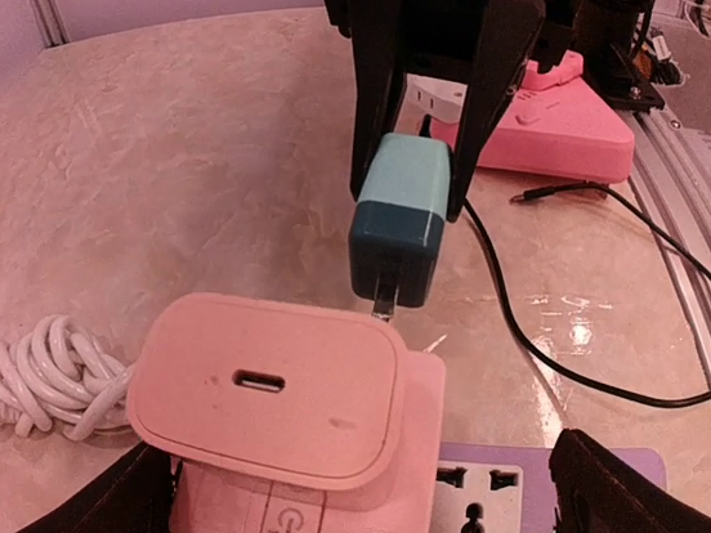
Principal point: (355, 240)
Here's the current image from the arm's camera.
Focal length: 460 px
Could you estimate how far the purple power strip is from the gripper's fingertips in each direction? Please give signed x, y, z in mm, where the axes are x right, y down, z forward. Answer: (63, 29, 49)
In mm, what are the coordinates of the pink charger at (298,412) in a camera-aligned frame (x right, y down, z forward) whose origin is the gripper's fingertip point? Answer: (-9, -27, -34)
